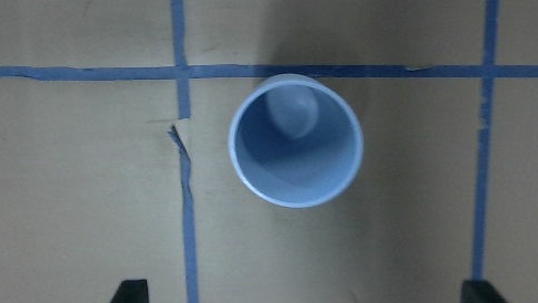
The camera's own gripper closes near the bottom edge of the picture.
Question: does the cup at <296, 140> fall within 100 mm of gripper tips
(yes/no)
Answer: No.

